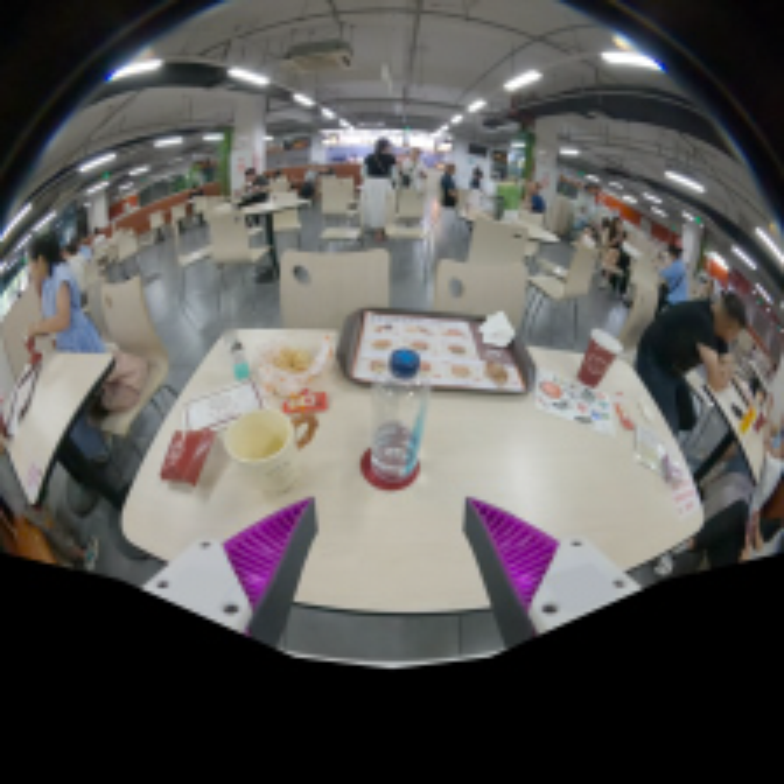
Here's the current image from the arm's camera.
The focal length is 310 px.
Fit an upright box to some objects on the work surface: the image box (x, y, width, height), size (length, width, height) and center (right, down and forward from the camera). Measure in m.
- red ketchup packet: [161, 427, 56, 59], [0.109, 0.070, 0.047], [-0.326, 0.105, 0.401] m
- yellow cup: [224, 410, 94, 84], [0.106, 0.096, 0.100], [-0.164, 0.085, 0.399] m

